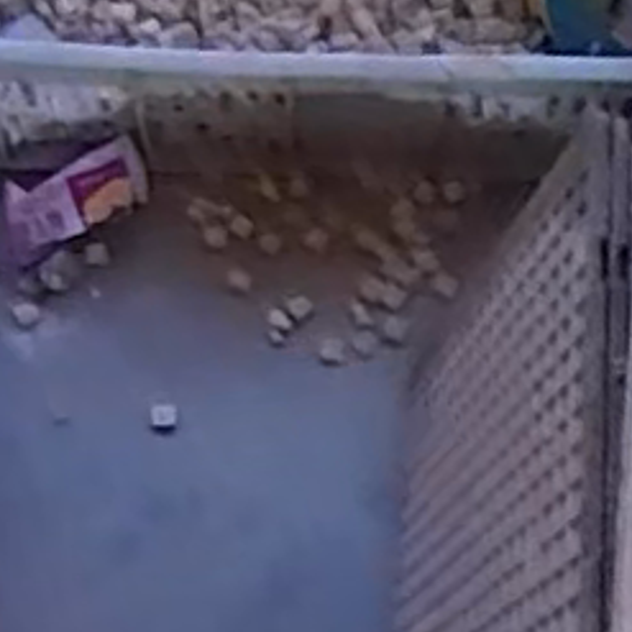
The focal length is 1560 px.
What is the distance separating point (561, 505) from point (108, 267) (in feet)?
1.516

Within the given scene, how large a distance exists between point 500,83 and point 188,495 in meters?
0.342

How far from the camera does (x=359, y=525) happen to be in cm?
103.5

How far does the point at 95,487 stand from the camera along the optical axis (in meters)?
1.033

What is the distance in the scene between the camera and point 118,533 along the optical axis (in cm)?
102.1

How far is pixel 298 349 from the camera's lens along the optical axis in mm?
1096

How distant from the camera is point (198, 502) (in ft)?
3.393

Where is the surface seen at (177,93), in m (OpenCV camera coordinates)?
(-0.092, -0.147, 1.035)

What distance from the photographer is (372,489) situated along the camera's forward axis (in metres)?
1.049

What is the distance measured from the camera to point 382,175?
3.735 feet

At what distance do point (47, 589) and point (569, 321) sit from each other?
41.3 centimetres

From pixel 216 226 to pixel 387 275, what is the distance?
0.423 feet

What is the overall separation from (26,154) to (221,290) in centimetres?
16.8

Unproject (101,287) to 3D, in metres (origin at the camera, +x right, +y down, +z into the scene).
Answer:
(-0.151, -0.020, 1.094)

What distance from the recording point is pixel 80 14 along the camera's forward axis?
42.62 inches

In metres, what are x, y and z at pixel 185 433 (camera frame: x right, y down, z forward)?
(-0.089, 0.080, 1.054)

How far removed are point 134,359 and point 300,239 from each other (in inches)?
6.43

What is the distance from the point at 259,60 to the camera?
39.59 inches
